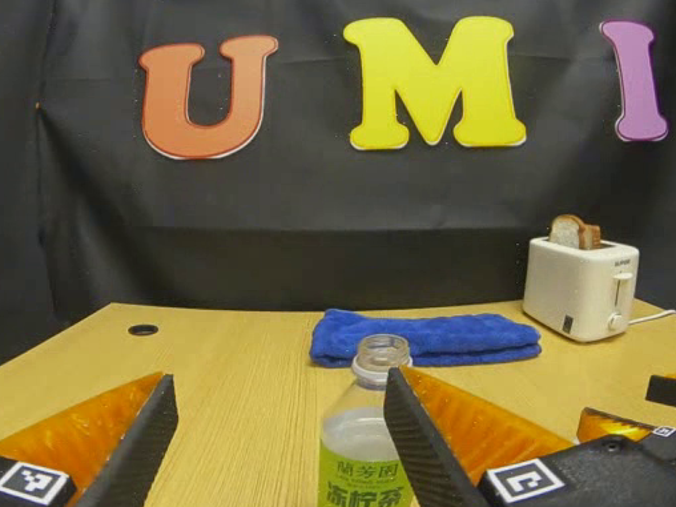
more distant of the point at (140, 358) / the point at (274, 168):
point at (274, 168)
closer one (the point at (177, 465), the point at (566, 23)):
point at (177, 465)
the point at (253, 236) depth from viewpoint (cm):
73
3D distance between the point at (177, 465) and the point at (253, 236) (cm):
49
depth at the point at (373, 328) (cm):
63
